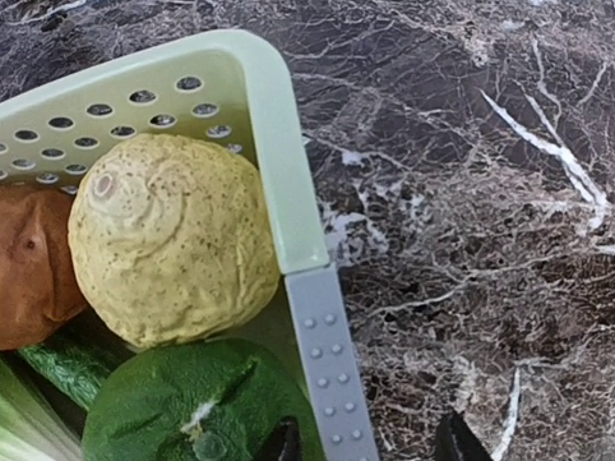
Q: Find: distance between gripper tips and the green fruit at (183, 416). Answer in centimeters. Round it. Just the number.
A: 5
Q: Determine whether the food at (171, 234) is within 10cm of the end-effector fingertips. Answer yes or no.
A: yes
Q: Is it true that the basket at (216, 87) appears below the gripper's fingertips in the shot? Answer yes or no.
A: no
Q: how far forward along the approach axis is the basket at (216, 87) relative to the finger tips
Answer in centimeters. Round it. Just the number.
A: 6
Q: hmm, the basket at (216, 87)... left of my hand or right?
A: left
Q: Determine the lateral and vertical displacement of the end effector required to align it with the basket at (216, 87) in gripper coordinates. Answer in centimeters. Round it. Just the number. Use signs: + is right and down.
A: (-4, -7)
